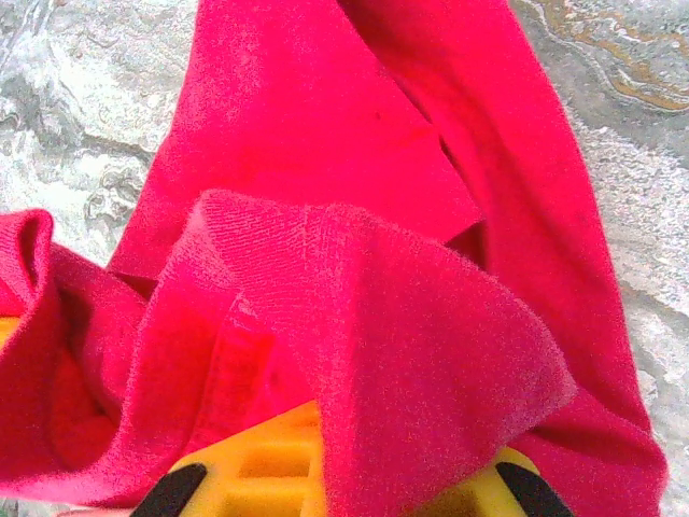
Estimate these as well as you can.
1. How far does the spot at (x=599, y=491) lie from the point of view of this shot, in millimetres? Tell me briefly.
The spot at (x=599, y=491) lies at roughly 129 mm from the camera.
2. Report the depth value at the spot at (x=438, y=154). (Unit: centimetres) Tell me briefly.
Seen from the camera, the spot at (x=438, y=154) lies at a depth of 16.0 cm.
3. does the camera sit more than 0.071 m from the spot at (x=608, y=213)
yes
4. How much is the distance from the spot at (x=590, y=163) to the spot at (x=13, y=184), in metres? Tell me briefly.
Taking depth into account, the spot at (x=590, y=163) and the spot at (x=13, y=184) are 0.481 m apart.
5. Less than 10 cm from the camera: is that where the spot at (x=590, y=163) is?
no
